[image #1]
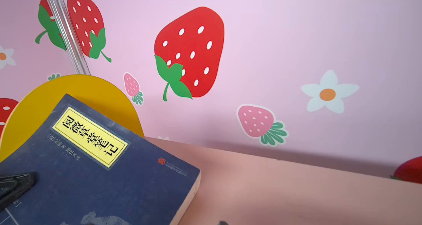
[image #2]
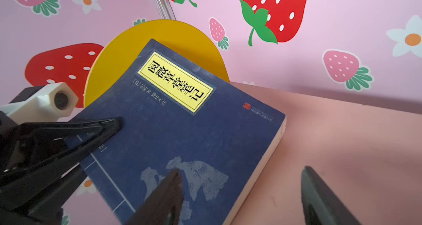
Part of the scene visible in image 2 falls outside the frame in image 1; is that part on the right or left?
left
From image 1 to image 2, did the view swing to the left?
yes
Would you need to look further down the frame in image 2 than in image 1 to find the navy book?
no
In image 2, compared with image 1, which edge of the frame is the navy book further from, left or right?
left
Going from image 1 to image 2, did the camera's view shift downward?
yes
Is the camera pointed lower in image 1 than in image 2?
no
